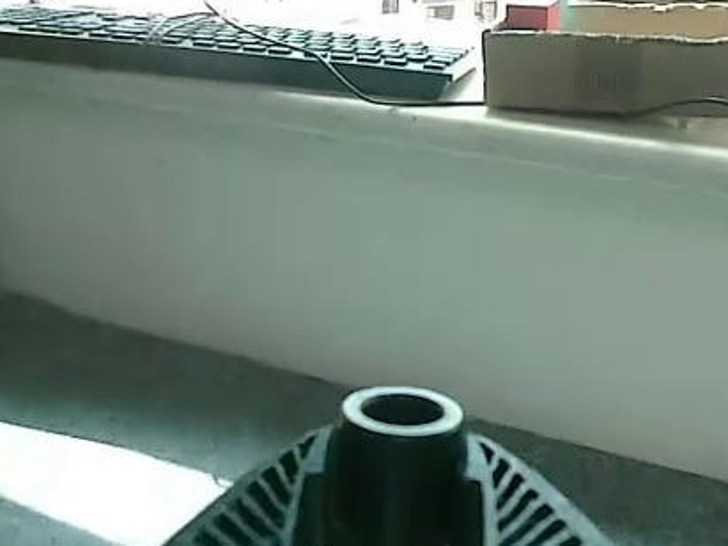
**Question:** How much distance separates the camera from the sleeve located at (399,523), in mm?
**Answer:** 108 mm.

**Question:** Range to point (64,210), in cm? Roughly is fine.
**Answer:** 80 cm.

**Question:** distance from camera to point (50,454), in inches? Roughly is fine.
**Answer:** 24 in.

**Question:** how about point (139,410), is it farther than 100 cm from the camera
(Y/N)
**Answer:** N.

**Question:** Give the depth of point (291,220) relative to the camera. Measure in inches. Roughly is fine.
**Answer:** 27 in.

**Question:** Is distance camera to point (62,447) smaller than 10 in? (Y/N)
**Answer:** N.

